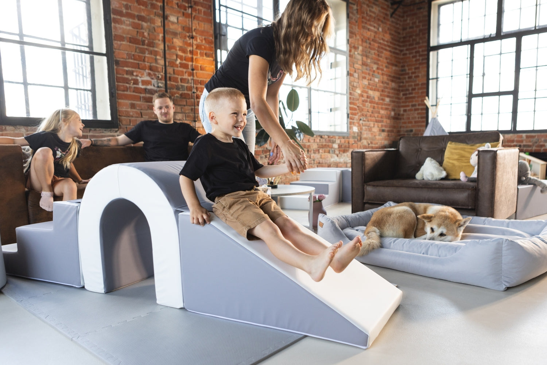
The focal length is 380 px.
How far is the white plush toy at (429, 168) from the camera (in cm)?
379.3
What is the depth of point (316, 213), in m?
3.561
